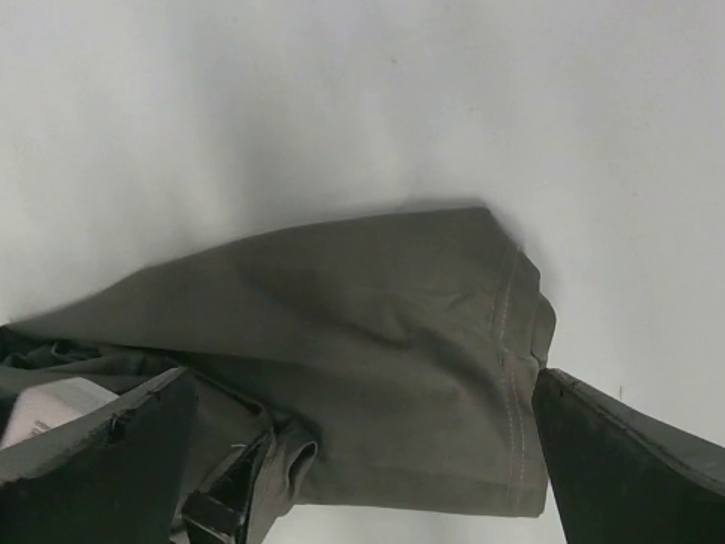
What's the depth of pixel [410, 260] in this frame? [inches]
12.2
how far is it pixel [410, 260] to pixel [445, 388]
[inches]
2.9
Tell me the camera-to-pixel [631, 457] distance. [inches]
3.7
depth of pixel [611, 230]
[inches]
11.7
